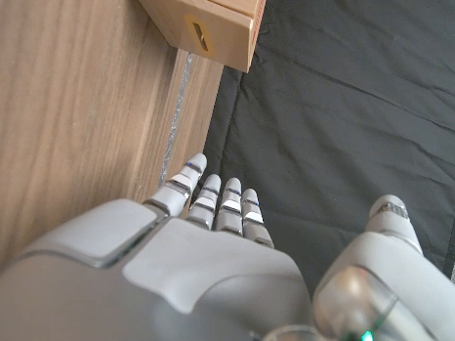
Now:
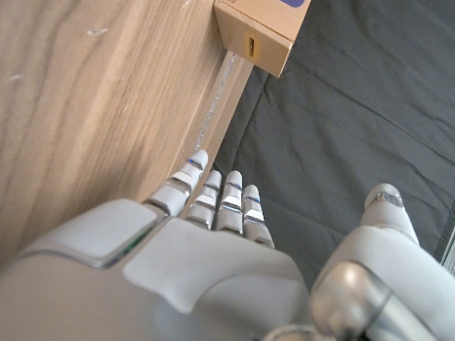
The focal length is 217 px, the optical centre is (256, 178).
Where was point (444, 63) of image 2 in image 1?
[434, 25]
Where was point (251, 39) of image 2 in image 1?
[195, 24]
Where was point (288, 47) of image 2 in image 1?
[248, 26]
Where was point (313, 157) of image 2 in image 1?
[307, 153]
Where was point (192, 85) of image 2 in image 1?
[125, 103]
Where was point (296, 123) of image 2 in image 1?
[282, 119]
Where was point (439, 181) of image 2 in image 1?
[446, 154]
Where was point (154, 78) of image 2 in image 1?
[19, 110]
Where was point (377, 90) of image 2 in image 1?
[365, 67]
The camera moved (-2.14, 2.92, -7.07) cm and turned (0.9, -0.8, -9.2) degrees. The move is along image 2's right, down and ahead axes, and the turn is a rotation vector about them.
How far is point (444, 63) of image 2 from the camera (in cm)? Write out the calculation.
Match in image 1: (434, 25)
Lens distortion: small, but non-square pixels can throw off triangulation
Depth by eye ≈ 73.1 cm
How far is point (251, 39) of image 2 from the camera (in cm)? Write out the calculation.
Match in image 1: (195, 24)
Lens distortion: small, but non-square pixels can throw off triangulation
Depth by eye ≈ 24.7 cm
